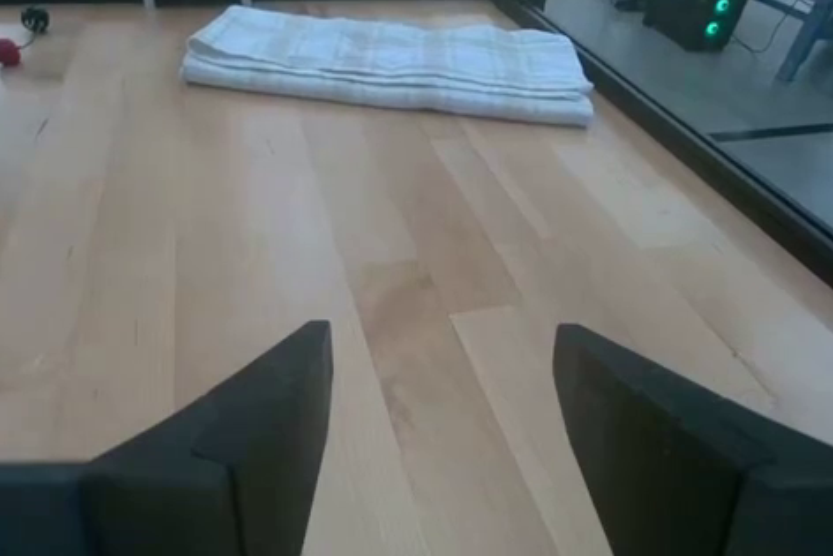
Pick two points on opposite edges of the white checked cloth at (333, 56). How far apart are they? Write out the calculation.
Actual size ≈ 35.2 cm
Opposite edges: (188, 42), (589, 81)
Size in the image = sqrt((589 - 188)^2 + (81 - 42)^2) = 403 px
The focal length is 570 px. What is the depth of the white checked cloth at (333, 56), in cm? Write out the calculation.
Depth = focal length * actual size / size in the image = 570 * 35.2 / 403 = 49.8 cm
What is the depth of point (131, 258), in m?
0.320
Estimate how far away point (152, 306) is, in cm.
29.5
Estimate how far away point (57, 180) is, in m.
0.372
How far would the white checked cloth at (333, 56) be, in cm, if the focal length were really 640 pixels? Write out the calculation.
Depth = focal length * actual size / size in the image = 640 * 35.2 / 403 = 55.9 cm
